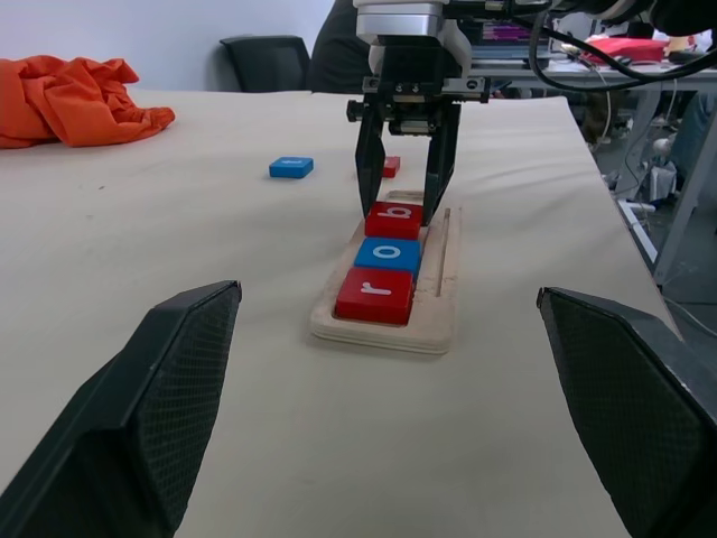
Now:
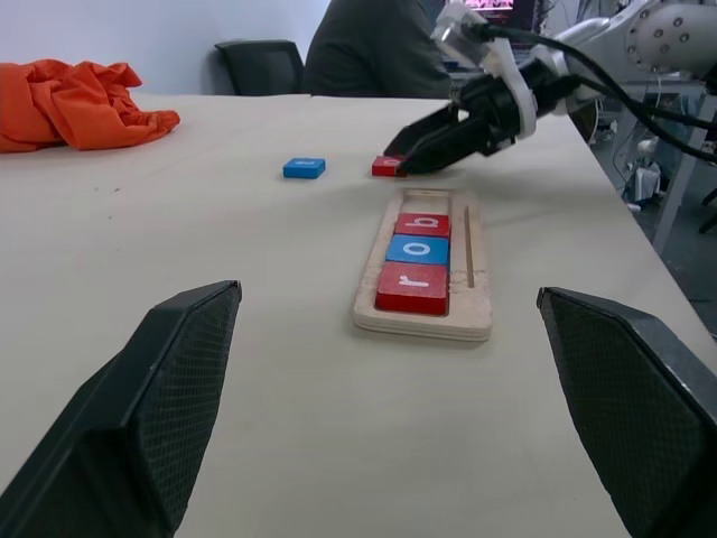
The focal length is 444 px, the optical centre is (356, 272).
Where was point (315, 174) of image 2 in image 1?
[301, 173]
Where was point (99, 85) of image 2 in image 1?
[92, 82]
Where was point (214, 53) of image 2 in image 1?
[219, 49]
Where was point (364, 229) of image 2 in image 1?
[341, 232]
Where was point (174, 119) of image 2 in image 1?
[169, 116]
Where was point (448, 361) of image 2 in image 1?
[404, 374]
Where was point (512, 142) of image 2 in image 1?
moved
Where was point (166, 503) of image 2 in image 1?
on the gripper
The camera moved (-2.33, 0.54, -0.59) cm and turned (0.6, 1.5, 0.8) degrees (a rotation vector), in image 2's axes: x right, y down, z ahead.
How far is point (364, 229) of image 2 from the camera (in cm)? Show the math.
In image 1: (341, 232)
Lens distortion: small
Without the rotation = (341, 232) rotated by (-0.6, -1.5, -0.8) degrees = (329, 237)
Shift in x = 329 - 364 = -35 px
Pixels from centre = 329 - 356 = -27 px
Depth = (focal length * move right - pixels from centre * move ahead) / shift = (444 * (-2.33) - (-27) * (-0.59)) / (-35) = (-1034.52 - 15.93) / (-35) = -1050.45 / (-35) = 30.0 cm
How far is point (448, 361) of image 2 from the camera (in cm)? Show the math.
In image 1: (404, 374)
Lens distortion: small
Without the rotation = (404, 374) rotated by (-0.6, -1.5, -0.8) degrees = (394, 378)
Shift in x = 394 - 448 = -54 px
Pixels from centre = 394 - 356 = 38 px
Depth = (focal length * move right - pixels from centre * move ahead) / shift = (444 * (-2.33) - 38 * (-0.59)) / (-54) = (-1034.52 - (-22.42)) / (-54) = -1012.1 / (-54) = 18.7 cm
